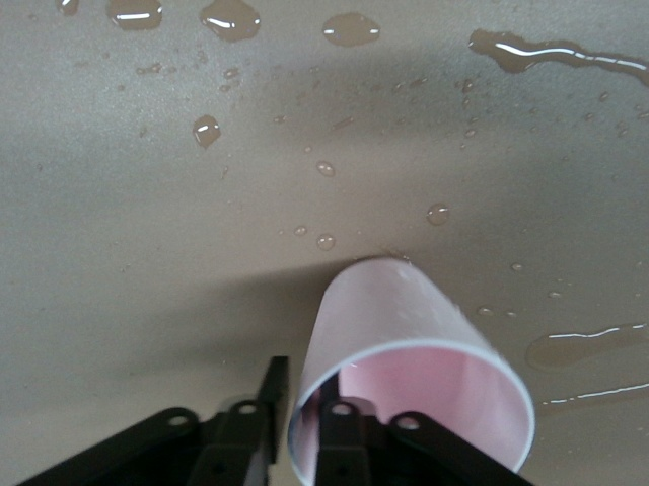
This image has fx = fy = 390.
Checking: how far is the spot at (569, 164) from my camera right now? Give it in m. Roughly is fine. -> roughly 0.18 metres
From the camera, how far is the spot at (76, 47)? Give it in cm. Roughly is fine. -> roughly 15 centimetres
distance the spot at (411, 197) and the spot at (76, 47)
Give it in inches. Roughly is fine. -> roughly 6 inches
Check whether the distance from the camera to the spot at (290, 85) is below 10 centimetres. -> no
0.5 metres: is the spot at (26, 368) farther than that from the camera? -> no
